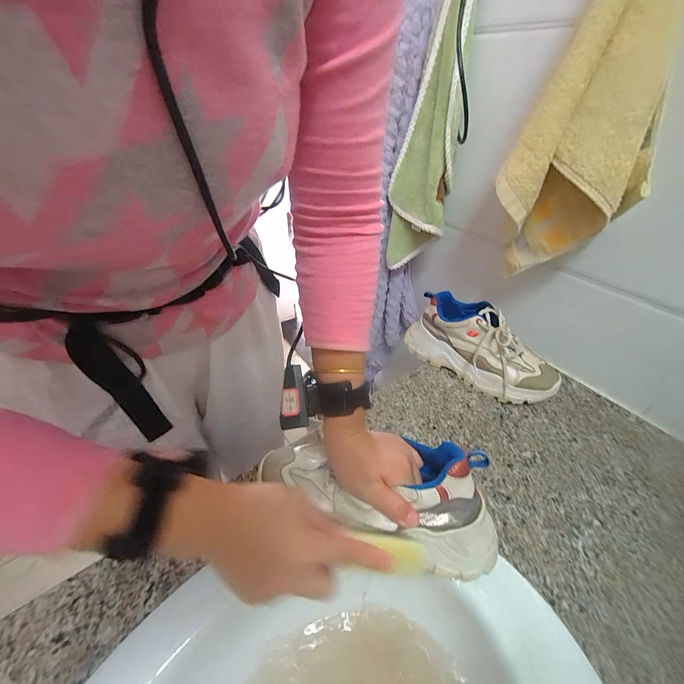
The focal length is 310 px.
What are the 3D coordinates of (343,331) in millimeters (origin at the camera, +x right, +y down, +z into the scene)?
(1, -11, 314)

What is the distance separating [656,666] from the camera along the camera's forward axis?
279mm

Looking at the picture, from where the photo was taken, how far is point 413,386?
535mm

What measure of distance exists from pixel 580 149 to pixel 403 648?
0.588 metres

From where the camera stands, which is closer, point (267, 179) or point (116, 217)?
point (116, 217)

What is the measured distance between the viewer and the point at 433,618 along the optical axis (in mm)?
336

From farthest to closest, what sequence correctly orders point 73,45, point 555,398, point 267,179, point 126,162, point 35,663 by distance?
point 555,398 → point 35,663 → point 267,179 → point 126,162 → point 73,45

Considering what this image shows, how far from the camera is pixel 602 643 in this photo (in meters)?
0.290

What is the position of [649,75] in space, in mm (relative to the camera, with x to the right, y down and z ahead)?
(319, -277, 314)

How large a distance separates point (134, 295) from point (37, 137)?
0.166 meters

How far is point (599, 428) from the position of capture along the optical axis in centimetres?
48.1

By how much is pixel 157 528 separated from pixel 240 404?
307 mm

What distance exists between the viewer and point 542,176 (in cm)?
39.1

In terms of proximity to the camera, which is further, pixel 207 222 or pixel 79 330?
pixel 79 330

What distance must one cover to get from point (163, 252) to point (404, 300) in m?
0.645

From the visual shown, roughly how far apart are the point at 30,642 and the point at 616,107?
2.554 ft

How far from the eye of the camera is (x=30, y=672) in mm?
269

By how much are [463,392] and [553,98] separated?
16.15 inches

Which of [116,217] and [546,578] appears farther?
[546,578]

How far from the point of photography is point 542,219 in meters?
0.449

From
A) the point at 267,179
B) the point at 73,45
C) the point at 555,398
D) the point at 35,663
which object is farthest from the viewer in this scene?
the point at 555,398

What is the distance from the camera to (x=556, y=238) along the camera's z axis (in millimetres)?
444

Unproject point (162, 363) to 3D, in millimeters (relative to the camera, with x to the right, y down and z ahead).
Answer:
(-209, 25, 364)
